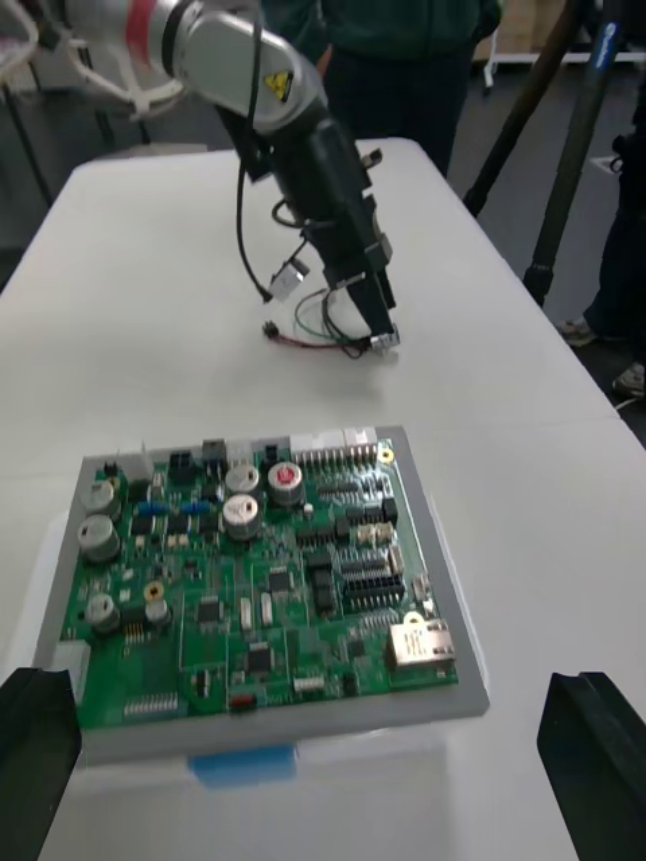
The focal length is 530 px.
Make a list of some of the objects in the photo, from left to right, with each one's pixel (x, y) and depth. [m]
green circuit board: [187, 618], 0.243 m
blue tape: [257, 766], 0.250 m
black tripod: [594, 90], 0.856 m
blue tape: [603, 57], 0.835 m

